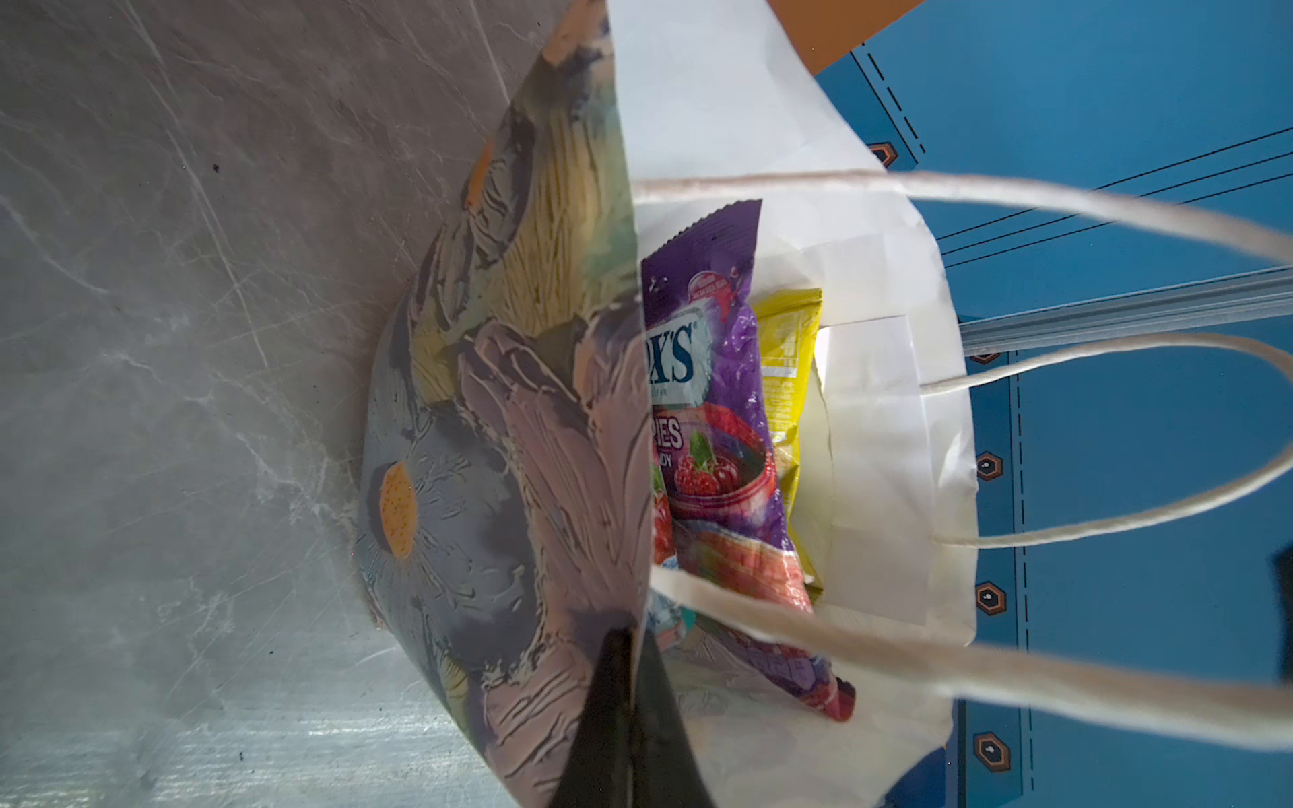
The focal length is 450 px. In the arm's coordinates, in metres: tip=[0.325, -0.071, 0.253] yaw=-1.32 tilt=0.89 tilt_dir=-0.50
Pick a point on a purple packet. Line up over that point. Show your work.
Purple packet: pixel (702, 326)
Going straight down, the gripper lands at: (382, 531)
Offset right in the image: about 0.040 m
Offset up in the image: about 0.077 m
Image right, in the arm's axes = (cos(yaw), sin(yaw)) = (cos(-1.32), sin(-1.32)) = (0.248, -0.969)
Image up, in the arm's axes = (-sin(yaw), cos(yaw)) = (0.969, 0.248)
Move = offset right * image right + offset up * image up = 0.040 * (0.248, -0.969) + 0.077 * (0.969, 0.248) = (0.085, -0.020) m
Target = tip + move = (0.325, -0.071) + (0.085, -0.020) = (0.410, -0.091) m
Length of the move = sqrt(0.085^2 + (-0.020)^2) = 0.087 m
Lined up before moving (within 0.02 m)? 0.087 >= 0.02, so no
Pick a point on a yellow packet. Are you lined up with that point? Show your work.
Yellow packet: pixel (788, 312)
Going straight down, the gripper lands at: (382, 531)
Offset right in the image: about 0.120 m
Offset up in the image: about 0.101 m
Image right, in the arm's axes = (cos(yaw), sin(yaw)) = (cos(-1.32), sin(-1.32)) = (0.248, -0.969)
Image up, in the arm's axes = (-sin(yaw), cos(yaw)) = (0.969, 0.248)
Move = offset right * image right + offset up * image up = 0.120 * (0.248, -0.969) + 0.101 * (0.969, 0.248) = (0.128, -0.091) m
Target = tip + move = (0.325, -0.071) + (0.128, -0.091) = (0.453, -0.162) m
Length of the move = sqrt(0.128^2 + (-0.091)^2) = 0.157 m
Lined up (within 0.02 m)? 0.157 >= 0.02, so no
